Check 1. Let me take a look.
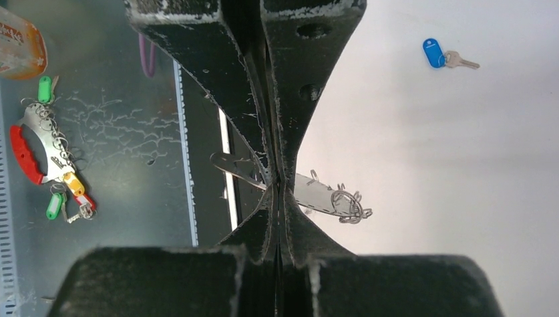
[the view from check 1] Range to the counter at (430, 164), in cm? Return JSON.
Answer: {"estimate_cm": 43.8}
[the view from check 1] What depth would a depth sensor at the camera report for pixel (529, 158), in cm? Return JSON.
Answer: {"estimate_cm": 42.2}
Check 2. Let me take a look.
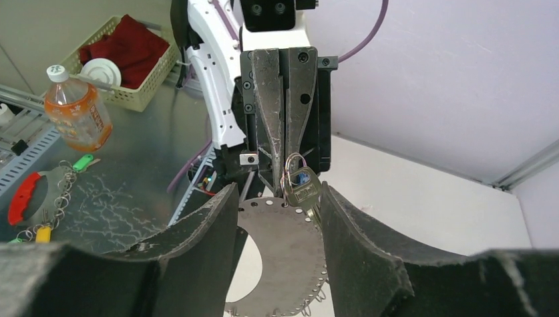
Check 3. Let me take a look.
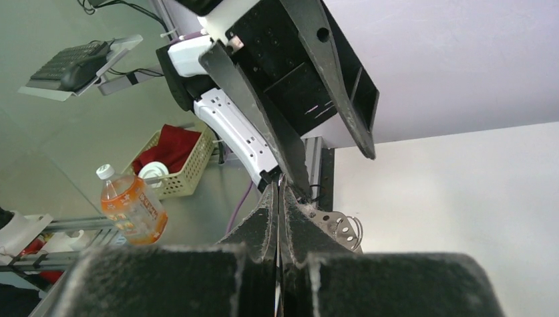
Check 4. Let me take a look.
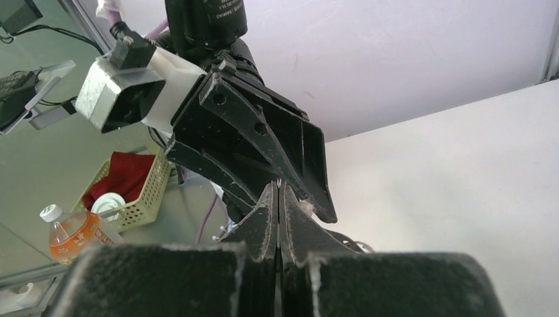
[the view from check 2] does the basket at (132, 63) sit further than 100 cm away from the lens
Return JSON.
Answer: {"estimate": false}
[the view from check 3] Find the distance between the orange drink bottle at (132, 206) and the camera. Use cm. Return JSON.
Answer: {"estimate_cm": 59.8}
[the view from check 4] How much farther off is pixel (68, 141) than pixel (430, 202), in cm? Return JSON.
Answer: {"estimate_cm": 47.7}
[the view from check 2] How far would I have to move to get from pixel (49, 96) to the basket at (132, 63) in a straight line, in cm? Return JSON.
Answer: {"estimate_cm": 29.2}
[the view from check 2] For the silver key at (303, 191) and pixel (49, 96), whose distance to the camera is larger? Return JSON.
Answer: {"estimate": "pixel (49, 96)"}
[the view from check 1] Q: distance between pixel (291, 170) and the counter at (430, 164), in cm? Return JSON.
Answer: {"estimate_cm": 37.5}
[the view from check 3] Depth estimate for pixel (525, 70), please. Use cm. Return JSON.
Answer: {"estimate_cm": 63.5}
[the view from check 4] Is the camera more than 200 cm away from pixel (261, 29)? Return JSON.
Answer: {"estimate": false}
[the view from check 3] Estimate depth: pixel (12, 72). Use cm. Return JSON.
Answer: {"estimate_cm": 105.5}
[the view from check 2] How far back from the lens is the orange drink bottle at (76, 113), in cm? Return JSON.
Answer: {"estimate_cm": 56.8}
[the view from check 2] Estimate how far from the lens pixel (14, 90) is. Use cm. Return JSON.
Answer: {"estimate_cm": 71.9}
